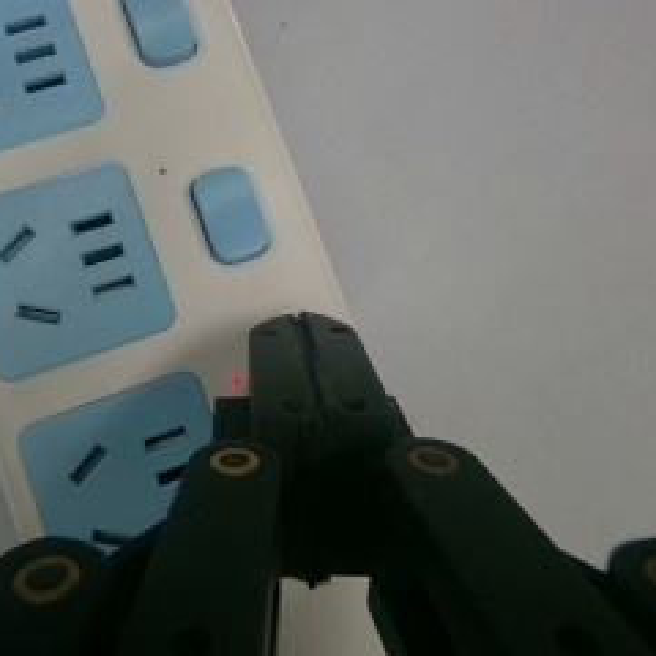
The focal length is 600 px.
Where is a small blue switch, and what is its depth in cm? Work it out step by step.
Pixel: (228, 211)
Endpoints: (214, 170), (246, 257)
Apparent size = √((246 - 214)² + (257 - 170)²) = 93 px
True size ≈ 1.8 cm
Distance = focal length × true size / apparent size = 600 × 1.8 / 93 = 11.6 cm
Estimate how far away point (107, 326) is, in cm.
11.0
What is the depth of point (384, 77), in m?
0.15
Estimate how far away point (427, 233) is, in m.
0.15
